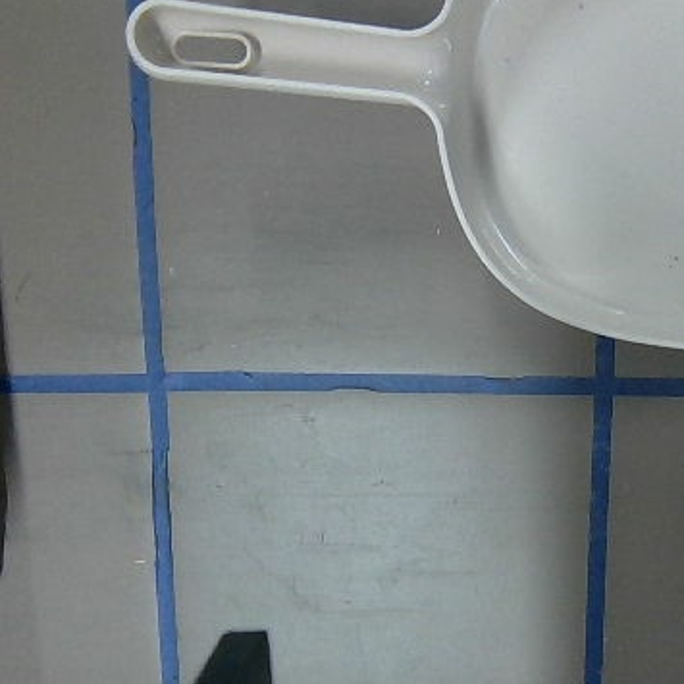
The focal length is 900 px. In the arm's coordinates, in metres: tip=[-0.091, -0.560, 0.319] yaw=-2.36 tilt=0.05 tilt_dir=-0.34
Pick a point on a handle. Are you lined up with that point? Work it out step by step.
Handle: at (182, 41)
Where the gripper would land: (528, 397)
Error right in the image ≈ -0.136 m
Error up in the image ≈ 0.158 m
Image right, in the arm's axes = (cos(yaw), sin(yaw)) = (cos(-2.36), sin(-2.36)) = (-0.710, -0.704)
Image up, in the arm's axes = (-sin(yaw), cos(yaw)) = (0.704, -0.710)
Move = error right × image right + error up × image up = -0.136 × (-0.710, -0.704) + 0.158 × (0.704, -0.710) = (0.208, -0.016) m
Goal = tip + move = (-0.091, -0.560) + (0.208, -0.016) = (0.117, -0.576) m
Length of the move = √(0.208² + (-0.016)²) = 0.209 m
Lined up (within 0.02 m)? 0.209 ≥ 0.02, so no
